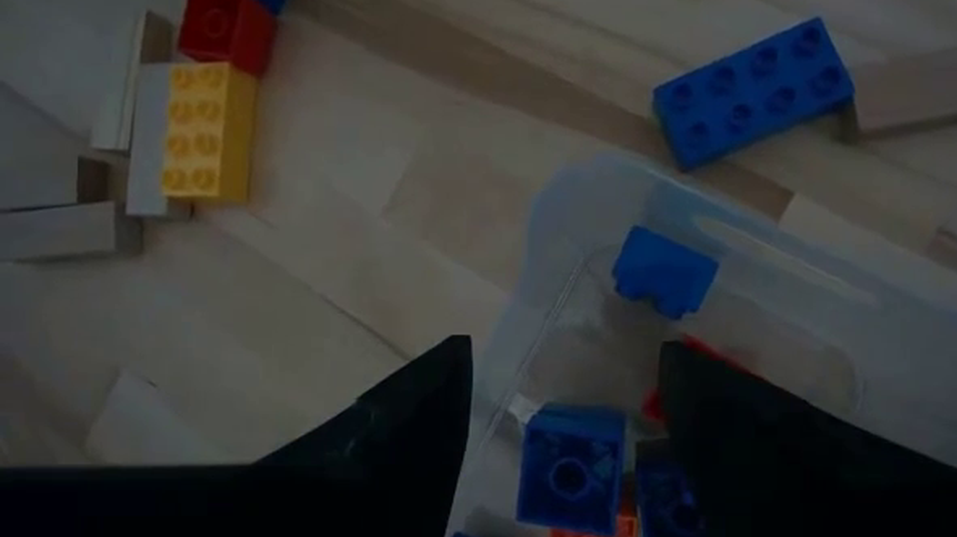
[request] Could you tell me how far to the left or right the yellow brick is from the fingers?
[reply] Close to 157mm left.
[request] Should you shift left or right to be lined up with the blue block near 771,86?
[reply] right
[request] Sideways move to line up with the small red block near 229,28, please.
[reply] From here, 146mm left.
